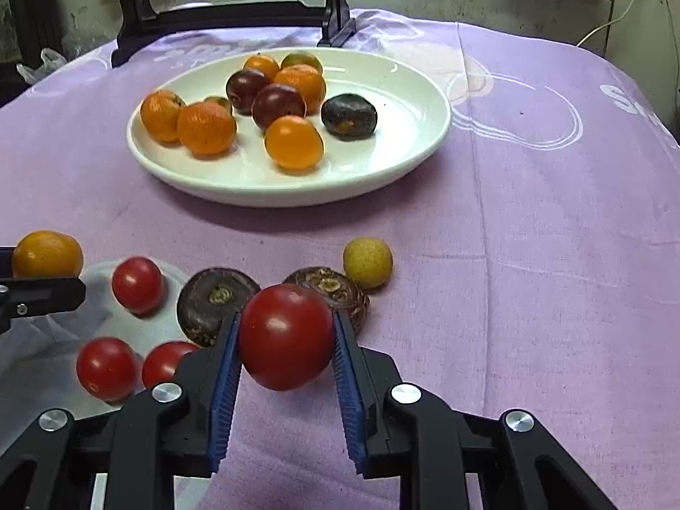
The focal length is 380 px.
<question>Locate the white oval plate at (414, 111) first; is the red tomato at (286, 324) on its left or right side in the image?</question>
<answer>left</answer>
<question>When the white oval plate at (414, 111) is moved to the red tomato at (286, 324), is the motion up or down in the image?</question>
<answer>down</answer>
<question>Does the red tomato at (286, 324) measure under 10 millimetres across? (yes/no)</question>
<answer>no</answer>
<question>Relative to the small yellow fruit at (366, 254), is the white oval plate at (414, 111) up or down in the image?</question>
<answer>up</answer>
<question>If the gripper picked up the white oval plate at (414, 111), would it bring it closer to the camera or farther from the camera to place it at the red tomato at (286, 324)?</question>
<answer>closer</answer>
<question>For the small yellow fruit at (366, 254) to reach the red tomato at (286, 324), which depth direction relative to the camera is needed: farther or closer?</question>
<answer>closer</answer>
